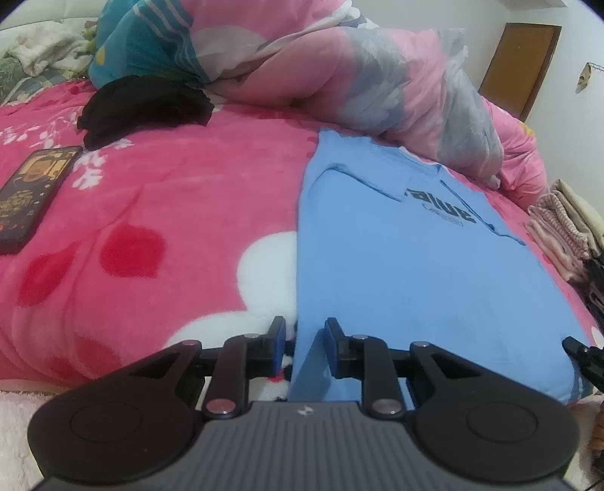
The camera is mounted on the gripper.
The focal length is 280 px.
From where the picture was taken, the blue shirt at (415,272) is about 242 millimeters away.
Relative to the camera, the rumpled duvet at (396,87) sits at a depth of 480 millimeters.
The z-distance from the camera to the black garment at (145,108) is 276 millimeters.
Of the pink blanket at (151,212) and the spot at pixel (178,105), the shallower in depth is the pink blanket at (151,212).
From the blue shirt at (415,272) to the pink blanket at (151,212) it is 228 millimeters.
